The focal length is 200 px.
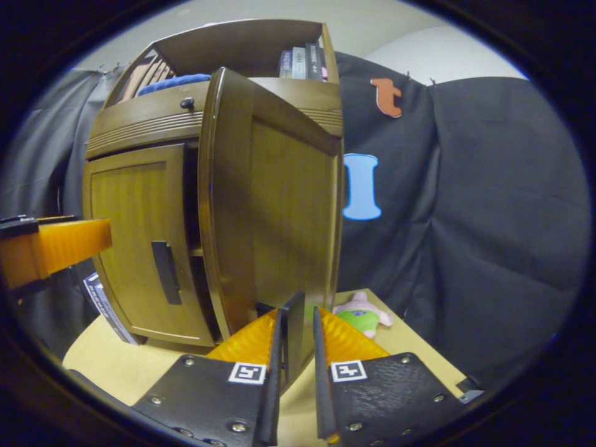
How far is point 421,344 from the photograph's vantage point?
399 millimetres

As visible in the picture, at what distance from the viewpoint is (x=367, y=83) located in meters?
0.723

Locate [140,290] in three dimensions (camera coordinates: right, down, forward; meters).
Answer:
(-0.336, 0.159, 0.305)

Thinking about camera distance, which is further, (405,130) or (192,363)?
(405,130)

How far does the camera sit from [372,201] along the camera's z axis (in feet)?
2.713

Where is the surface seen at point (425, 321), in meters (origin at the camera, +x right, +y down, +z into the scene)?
(0.751, 0.641, 0.859)

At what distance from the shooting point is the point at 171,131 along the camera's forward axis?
0.263m

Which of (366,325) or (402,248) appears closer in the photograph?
(366,325)

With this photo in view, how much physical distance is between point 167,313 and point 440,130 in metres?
1.358

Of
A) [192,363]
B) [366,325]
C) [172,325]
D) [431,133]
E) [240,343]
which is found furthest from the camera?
[431,133]

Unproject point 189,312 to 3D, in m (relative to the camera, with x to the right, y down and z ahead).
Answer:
(-0.231, 0.214, 0.340)

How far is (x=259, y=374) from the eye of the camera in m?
0.059

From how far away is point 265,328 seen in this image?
4.37 inches

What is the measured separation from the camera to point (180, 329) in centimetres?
34.7

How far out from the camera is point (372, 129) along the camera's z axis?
765 millimetres

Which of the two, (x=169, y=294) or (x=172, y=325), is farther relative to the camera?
(x=172, y=325)

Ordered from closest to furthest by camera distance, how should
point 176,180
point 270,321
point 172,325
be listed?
point 270,321, point 176,180, point 172,325

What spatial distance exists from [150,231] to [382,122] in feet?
3.209

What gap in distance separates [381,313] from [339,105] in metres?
0.645

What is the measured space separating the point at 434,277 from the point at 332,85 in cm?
106.4

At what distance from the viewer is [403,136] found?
2.545 ft

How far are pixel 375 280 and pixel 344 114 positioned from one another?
917mm

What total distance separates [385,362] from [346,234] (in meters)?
0.812
